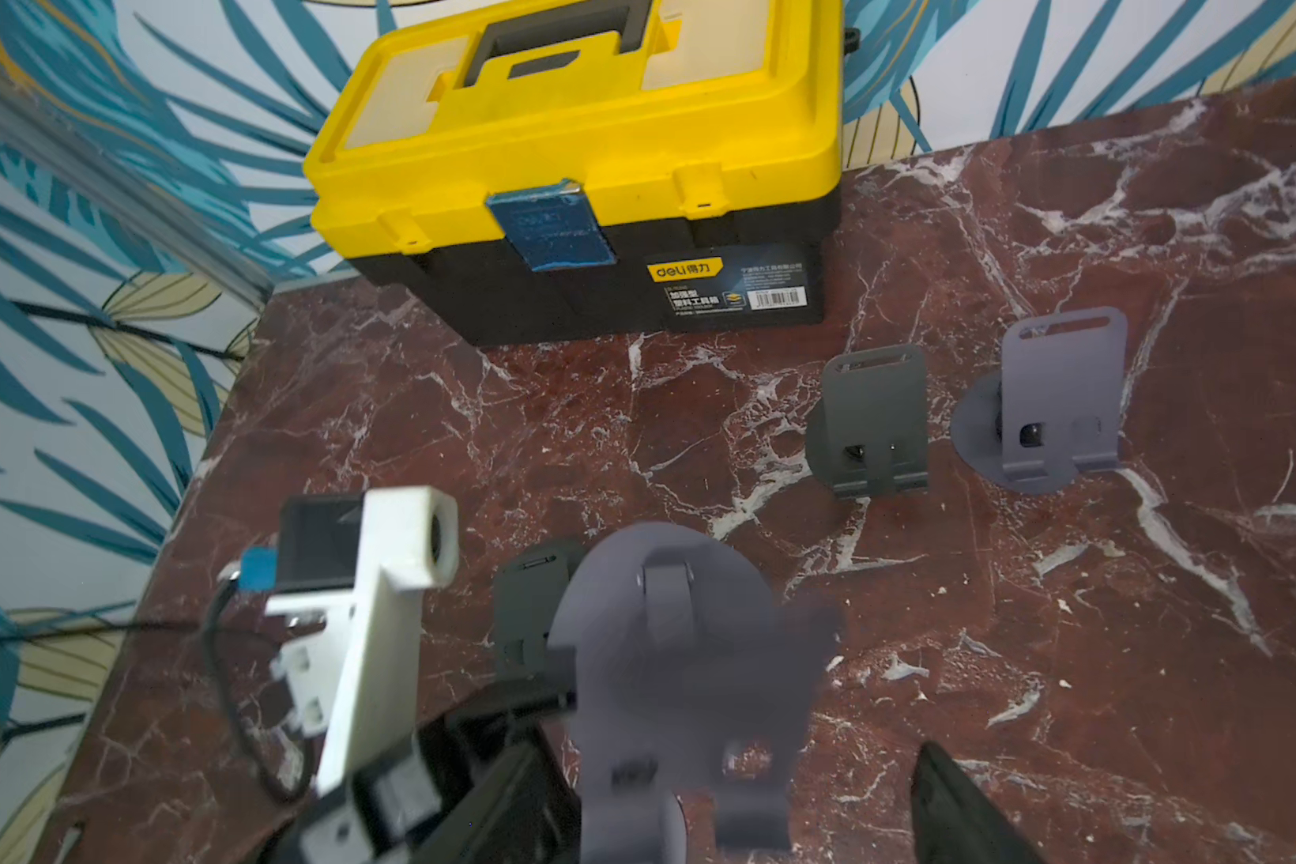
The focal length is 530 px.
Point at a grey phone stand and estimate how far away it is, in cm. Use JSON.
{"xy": [1037, 420], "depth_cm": 29.9}
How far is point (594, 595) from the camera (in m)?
0.195
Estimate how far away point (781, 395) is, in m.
0.408
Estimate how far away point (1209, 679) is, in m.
0.280
